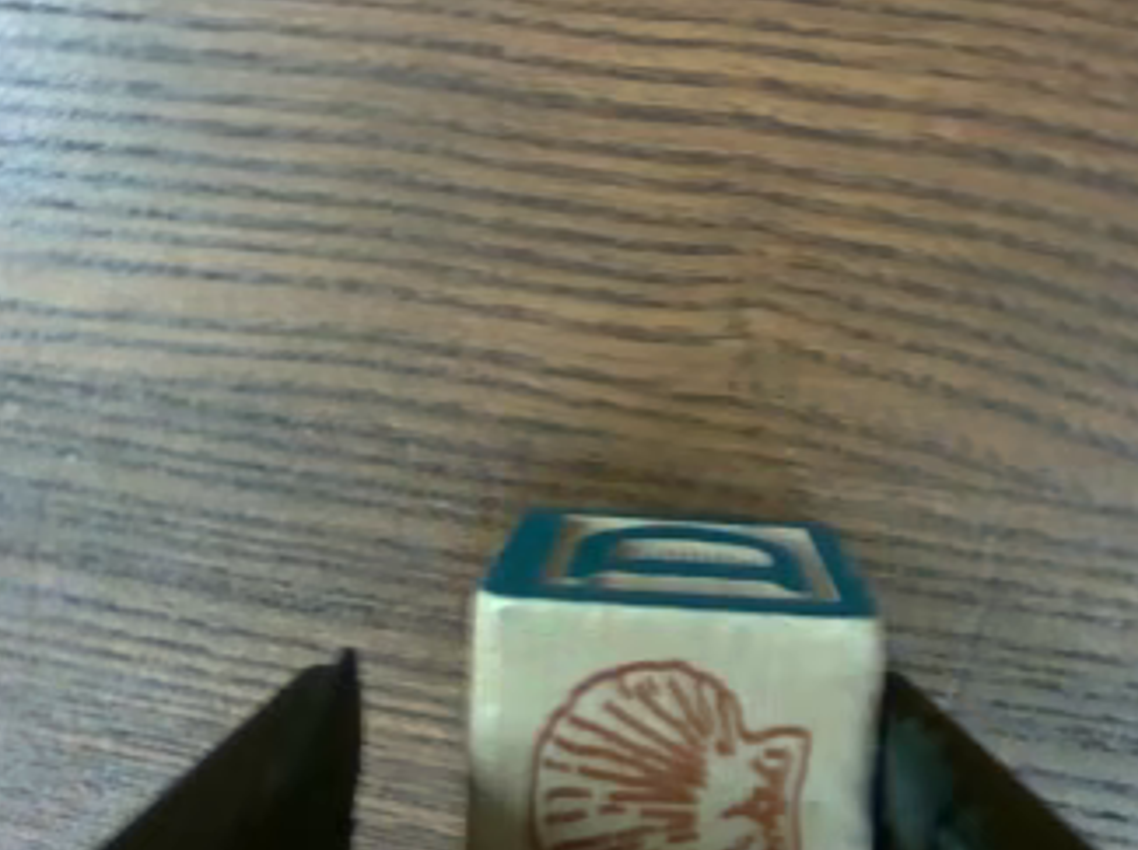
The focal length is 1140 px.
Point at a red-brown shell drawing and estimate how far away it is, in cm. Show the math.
Position in the image: (667, 788)
Endpoints: (535, 793), (797, 809)
Apparent size = sqrt((797 - 535)^2 + (809 - 793)^2) = 262 px
Physical size ≈ 1.8 cm
Distance from the camera = focal length * physical size / apparent size = 1140 * 1.8 / 262 = 7.8 cm
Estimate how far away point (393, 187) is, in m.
0.110
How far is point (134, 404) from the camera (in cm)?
11.3
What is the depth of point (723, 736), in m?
0.079
